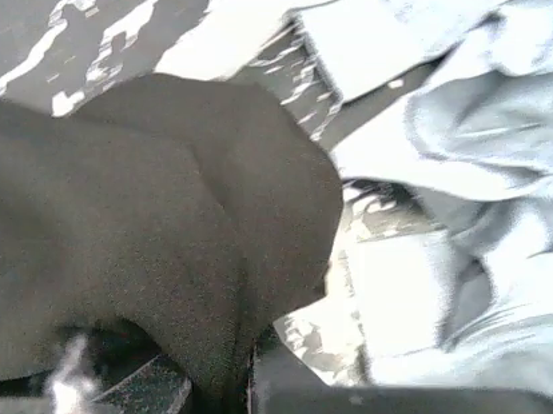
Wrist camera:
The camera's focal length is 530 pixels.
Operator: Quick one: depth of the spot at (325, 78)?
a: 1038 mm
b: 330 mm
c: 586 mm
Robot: b
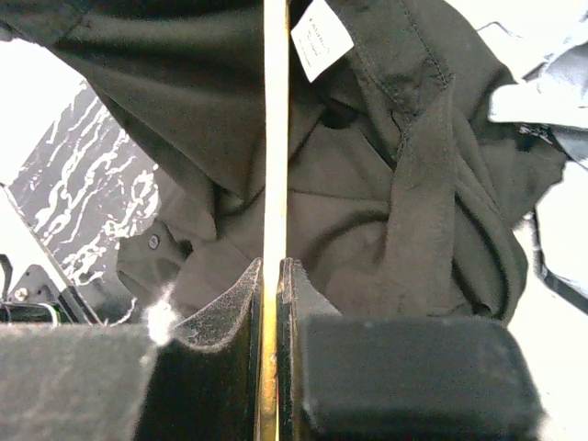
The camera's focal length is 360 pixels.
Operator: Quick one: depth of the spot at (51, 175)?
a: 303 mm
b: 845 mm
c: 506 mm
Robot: c
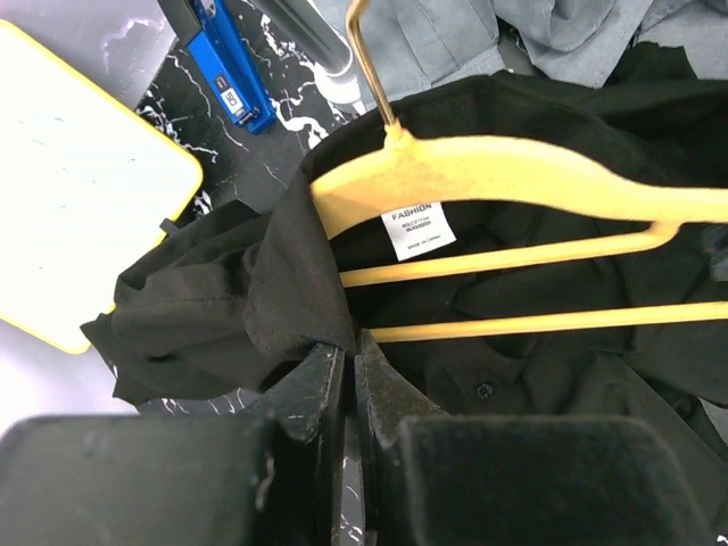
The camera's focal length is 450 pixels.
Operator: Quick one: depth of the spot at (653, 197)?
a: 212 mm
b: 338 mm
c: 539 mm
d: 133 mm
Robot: d
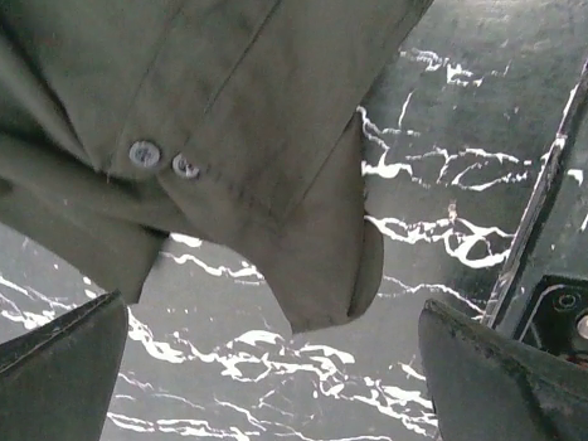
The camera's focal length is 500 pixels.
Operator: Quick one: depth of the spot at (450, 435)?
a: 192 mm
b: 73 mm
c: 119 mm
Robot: c
